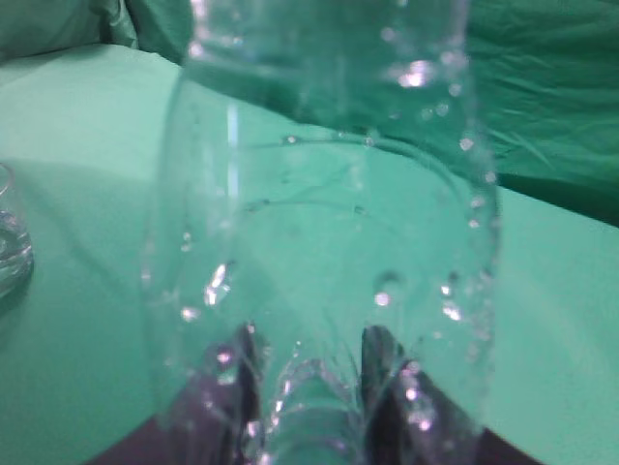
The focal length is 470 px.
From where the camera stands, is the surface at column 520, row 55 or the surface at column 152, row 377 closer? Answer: The surface at column 152, row 377.
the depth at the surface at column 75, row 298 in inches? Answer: About 13.0 in.
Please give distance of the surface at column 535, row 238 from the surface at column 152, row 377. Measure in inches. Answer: About 12.2 in.
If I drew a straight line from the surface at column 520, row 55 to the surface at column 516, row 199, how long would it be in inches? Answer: About 5.1 in.
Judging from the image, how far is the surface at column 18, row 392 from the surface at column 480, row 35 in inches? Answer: About 17.6 in.
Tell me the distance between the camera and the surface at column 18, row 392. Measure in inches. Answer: About 10.6 in.
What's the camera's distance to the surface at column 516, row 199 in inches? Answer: About 17.6 in.
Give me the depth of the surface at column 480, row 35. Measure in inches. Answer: About 17.2 in.
